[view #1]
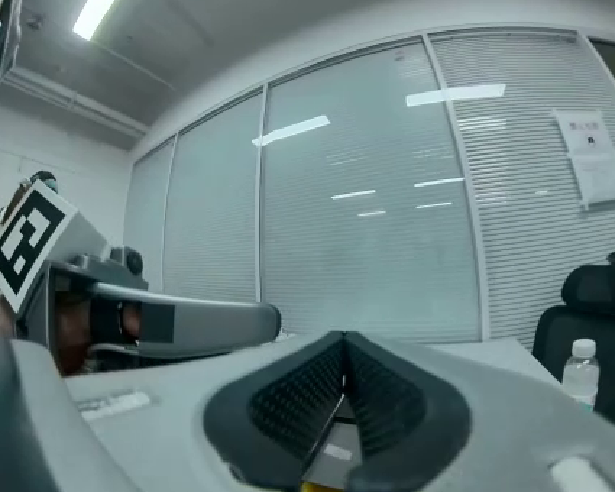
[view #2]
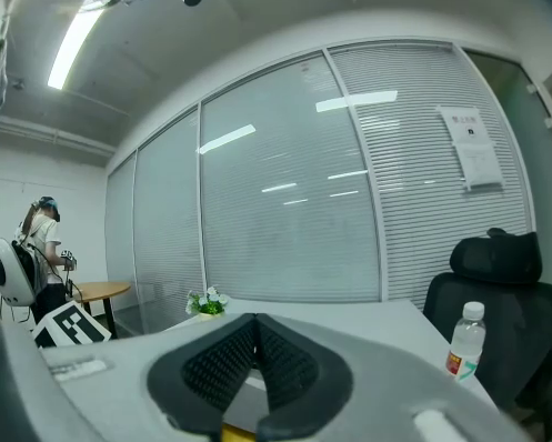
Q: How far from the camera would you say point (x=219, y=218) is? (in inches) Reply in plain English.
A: 44 inches, roughly.
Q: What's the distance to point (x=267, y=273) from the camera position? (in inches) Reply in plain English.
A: It's 38 inches away.
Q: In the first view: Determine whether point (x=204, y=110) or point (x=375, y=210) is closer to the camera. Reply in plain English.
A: Point (x=375, y=210).
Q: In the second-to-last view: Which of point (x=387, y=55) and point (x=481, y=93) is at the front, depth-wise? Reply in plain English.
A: point (x=481, y=93)
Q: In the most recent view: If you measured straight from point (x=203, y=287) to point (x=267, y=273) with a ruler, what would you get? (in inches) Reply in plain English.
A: Around 21 inches.
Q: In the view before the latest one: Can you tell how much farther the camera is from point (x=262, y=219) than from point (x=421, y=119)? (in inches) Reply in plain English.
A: It's 16 inches deeper.
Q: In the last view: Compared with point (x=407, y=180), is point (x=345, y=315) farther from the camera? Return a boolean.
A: false
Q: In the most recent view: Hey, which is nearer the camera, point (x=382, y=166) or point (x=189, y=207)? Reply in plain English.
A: Point (x=382, y=166) is in front.
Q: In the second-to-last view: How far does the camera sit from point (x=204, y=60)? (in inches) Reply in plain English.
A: Close to 76 inches.
